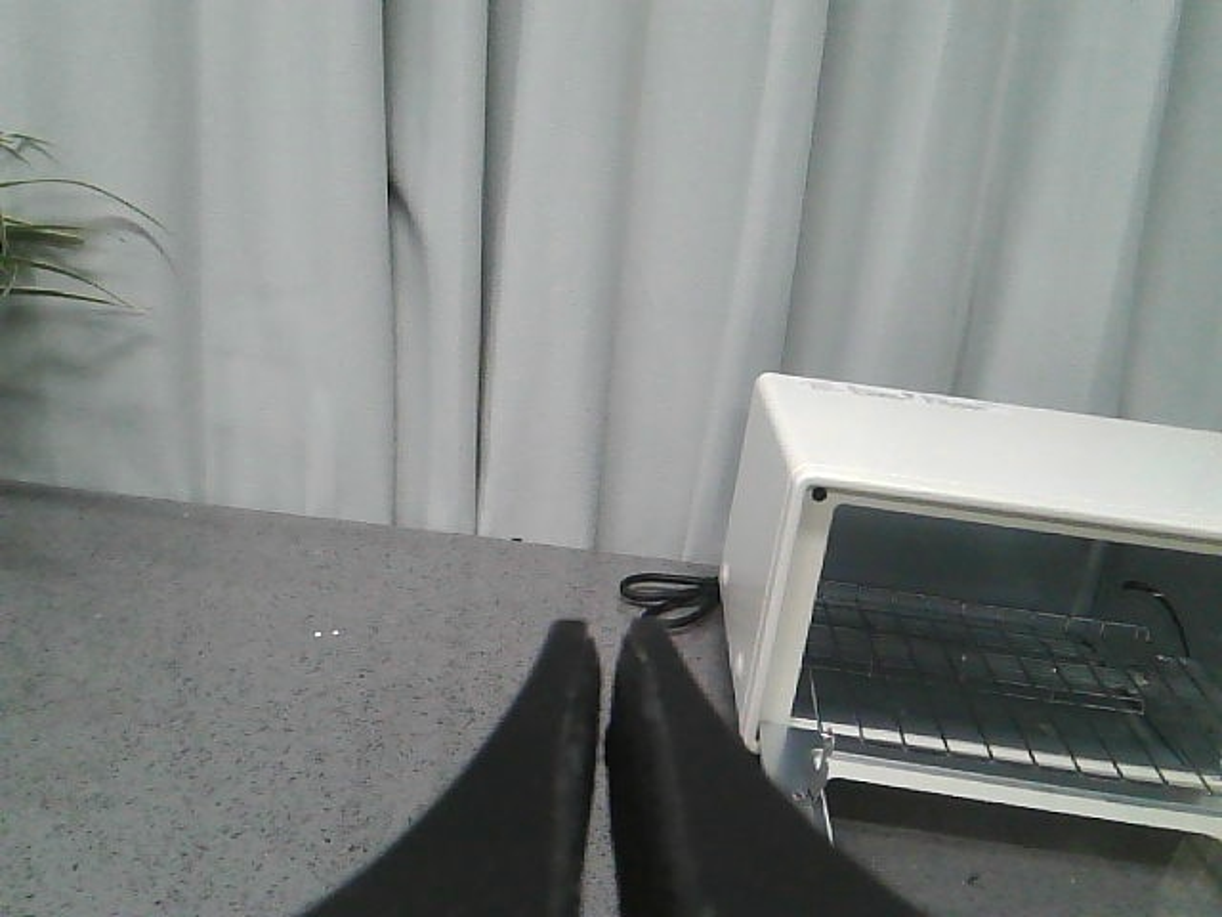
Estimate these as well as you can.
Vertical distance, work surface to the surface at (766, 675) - 7.0 centimeters
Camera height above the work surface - 37.5 centimeters
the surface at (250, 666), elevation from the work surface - 0.0 centimeters
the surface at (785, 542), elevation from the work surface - 15.7 centimeters
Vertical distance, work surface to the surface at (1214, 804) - 4.0 centimeters
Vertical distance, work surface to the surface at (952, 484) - 20.1 centimeters
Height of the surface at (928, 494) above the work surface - 19.8 centimeters
